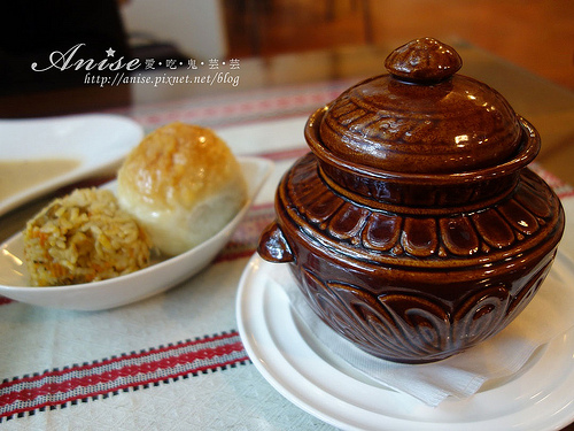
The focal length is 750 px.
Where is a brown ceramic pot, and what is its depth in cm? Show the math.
Location: (417, 210)
Edge pixels: (403, 360), (433, 40)
Apparent size = sqrt((433 - 403)^2 + (360 - 40)^2) = 321 px
True size: about 13.7 cm
Distance = focal length * true size / apparent size = 750 * 13.7 / 321 = 32.0 cm
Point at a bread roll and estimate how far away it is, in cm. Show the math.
Location: (181, 185)
Edge pixels: (161, 251), (200, 127)
Apparent size = sqrt((200 - 161)^2 + (251 - 127)^2) = 130 px
True size: about 7.5 cm
Distance = focal length * true size / apparent size = 750 * 7.5 / 130 = 43.3 cm
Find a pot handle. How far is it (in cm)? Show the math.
Location: (274, 245)
Edge pixels: (265, 228), (284, 262)
Apparent size = sqrt((284 - 265)^2 + (262 - 228)^2) = 39 px
True size: about 1.8 cm
Distance = focal length * true size / apparent size = 750 * 1.8 / 39 = 34.6 cm
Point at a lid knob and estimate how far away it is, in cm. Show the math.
Location: (424, 61)
Edge pixels: (385, 63), (462, 60)
Apparent size = sqrt((462 - 385)^2 + (63 - 60)^2) = 77 px
True size: about 3.3 cm
Distance = focal length * true size / apparent size = 750 * 3.3 / 77 = 32.1 cm
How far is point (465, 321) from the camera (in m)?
0.322
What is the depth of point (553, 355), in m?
0.355
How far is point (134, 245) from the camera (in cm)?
41.1
